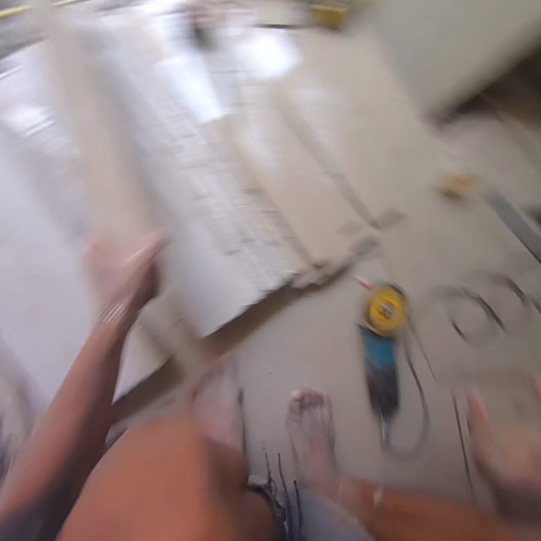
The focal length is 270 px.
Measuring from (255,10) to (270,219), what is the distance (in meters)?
0.440

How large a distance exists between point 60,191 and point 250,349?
0.469 m

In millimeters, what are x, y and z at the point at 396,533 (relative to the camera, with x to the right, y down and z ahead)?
(147, 308, 320)

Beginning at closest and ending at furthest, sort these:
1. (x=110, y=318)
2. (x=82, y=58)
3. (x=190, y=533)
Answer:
(x=190, y=533)
(x=110, y=318)
(x=82, y=58)

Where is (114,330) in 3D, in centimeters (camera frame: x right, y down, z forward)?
(-18.5, 7.1, 32.2)

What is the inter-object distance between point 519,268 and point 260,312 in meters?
0.611

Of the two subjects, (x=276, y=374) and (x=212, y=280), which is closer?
(x=212, y=280)

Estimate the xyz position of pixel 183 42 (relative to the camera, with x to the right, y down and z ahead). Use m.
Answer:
(-0.167, -0.439, 0.527)

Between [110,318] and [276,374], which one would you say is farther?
[276,374]

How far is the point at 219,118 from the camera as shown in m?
0.524

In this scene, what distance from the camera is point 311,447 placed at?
518 millimetres

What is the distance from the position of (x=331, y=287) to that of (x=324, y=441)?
1.004 feet

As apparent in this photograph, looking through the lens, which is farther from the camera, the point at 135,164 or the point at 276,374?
the point at 276,374

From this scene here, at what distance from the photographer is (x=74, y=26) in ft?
1.556

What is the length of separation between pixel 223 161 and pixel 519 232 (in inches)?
27.41

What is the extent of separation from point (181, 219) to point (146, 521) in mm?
426

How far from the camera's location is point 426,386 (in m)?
0.605

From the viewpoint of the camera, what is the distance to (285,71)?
0.602 meters

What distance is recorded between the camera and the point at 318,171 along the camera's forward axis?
0.557 metres

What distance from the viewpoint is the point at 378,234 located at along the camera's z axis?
58.4 cm

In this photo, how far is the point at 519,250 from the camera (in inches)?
25.13

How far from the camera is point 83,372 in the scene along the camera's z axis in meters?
0.305

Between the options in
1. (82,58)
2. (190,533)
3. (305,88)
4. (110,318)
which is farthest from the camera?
(305,88)
